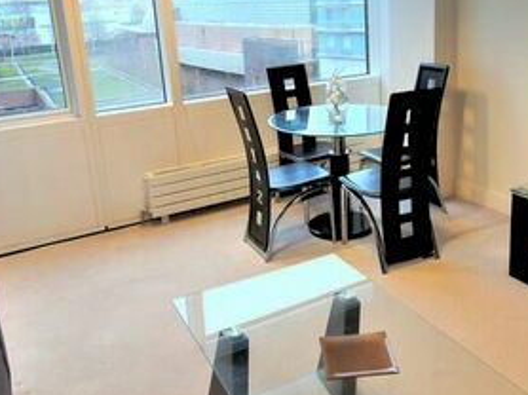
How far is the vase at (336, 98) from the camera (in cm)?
348.2
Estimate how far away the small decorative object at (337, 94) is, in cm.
348.2
